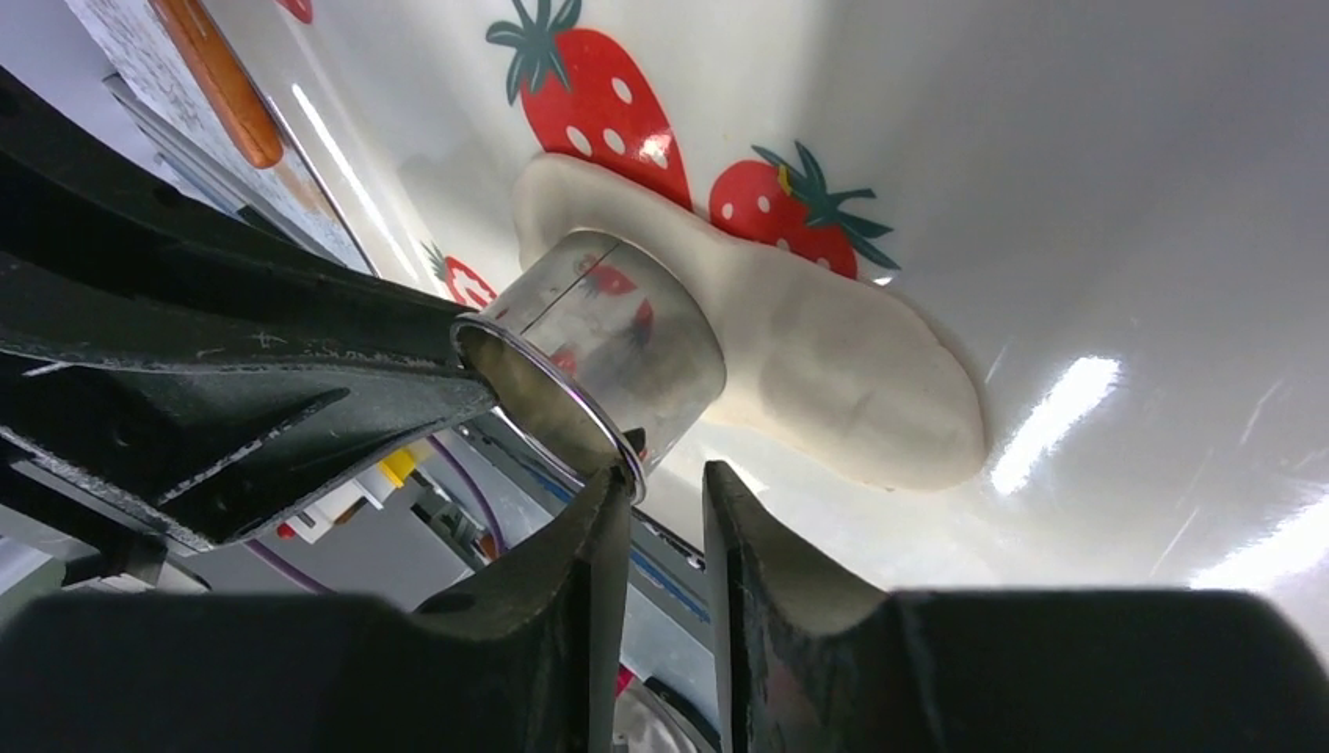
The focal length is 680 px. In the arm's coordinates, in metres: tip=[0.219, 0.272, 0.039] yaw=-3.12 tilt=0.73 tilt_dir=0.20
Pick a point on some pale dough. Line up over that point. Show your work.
Pale dough: at (847, 383)
Where the gripper would land: (701, 432)
Gap right in the image: about 0.023 m
Gap up in the image: about 0.024 m
Image right, in the arm's axes = (cos(yaw), sin(yaw)) = (cos(-3.12), sin(-3.12)) = (-1.000, -0.022)
Image up, in the arm's axes = (-sin(yaw), cos(yaw)) = (0.022, -1.000)
Move = gap right * image right + gap up * image up = 0.023 * (-1.000, -0.022) + 0.024 * (0.022, -1.000) = (-0.022, -0.025) m
Target = tip + move = (0.219, 0.272) + (-0.022, -0.025) = (0.197, 0.247) m
Length of the move = sqrt((-0.022)^2 + (-0.025)^2) = 0.033 m
Lined up before the move (within 0.02 m)? 0.033 >= 0.02, so no
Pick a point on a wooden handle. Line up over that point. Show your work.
Wooden handle: at (213, 66)
Where the gripper would land: (701, 432)
Gap right in the image: about -0.257 m
Gap up in the image: about -0.016 m (measured in the arm's xy plane; from this camera angle, the point appears above the landing spot)
Image right, in the arm's axes = (cos(yaw), sin(yaw)) = (cos(-3.12), sin(-3.12)) = (-1.000, -0.022)
Image up, in the arm's axes = (-sin(yaw), cos(yaw)) = (0.022, -1.000)
Move = gap right * image right + gap up * image up = -0.257 * (-1.000, -0.022) + (-0.016) * (0.022, -1.000) = (0.257, 0.022) m
Target = tip + move = (0.219, 0.272) + (0.257, 0.022) = (0.476, 0.294) m
Length of the move = sqrt(0.257^2 + 0.022^2) = 0.258 m
Lined up before the move (within 0.02 m)? 0.258 >= 0.02, so no
